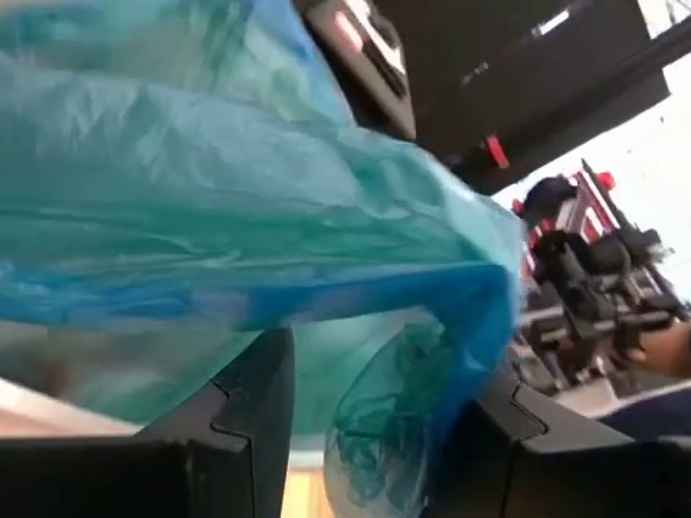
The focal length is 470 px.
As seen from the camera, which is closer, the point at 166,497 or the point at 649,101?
the point at 166,497

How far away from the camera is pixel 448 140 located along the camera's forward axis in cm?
255.7

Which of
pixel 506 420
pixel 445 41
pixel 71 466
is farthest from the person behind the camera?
pixel 445 41

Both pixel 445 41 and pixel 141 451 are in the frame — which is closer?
pixel 141 451

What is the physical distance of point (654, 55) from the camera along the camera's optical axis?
58.4 cm

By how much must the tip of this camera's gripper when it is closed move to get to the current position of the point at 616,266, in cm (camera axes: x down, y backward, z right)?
(-0.8, -59.5, 39.3)

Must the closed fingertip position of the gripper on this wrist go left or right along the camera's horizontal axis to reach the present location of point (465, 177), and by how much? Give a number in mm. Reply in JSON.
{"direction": "right", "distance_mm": 175}

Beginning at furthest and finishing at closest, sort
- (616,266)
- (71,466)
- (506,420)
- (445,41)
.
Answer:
(445,41), (616,266), (506,420), (71,466)

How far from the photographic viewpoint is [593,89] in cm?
61.5

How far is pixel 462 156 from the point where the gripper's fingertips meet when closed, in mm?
644

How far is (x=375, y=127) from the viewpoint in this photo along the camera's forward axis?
3.281 ft

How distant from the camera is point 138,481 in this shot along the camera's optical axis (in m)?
0.03

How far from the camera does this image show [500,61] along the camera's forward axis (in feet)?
7.52

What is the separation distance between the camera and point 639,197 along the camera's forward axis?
12.553 feet

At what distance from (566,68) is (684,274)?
268.7 cm

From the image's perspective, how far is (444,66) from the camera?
233.4 centimetres

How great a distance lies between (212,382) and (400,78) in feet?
3.85

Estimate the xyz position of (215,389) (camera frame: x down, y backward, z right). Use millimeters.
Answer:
(20, -70, -20)

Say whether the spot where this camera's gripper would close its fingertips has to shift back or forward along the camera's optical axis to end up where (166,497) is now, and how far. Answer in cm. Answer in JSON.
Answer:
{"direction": "back", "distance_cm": 7.5}

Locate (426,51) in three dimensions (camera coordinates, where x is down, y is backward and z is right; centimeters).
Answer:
(-101.2, -230.2, 39.2)

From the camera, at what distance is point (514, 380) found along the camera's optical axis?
77 millimetres

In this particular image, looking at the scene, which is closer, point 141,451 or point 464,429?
point 141,451

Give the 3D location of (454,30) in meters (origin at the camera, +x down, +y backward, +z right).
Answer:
(-1.074, -2.233, 0.508)

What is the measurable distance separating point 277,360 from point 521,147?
665 mm

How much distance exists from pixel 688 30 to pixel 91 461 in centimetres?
73.6

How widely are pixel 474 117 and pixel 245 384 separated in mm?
2594

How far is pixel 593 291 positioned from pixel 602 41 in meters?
2.01
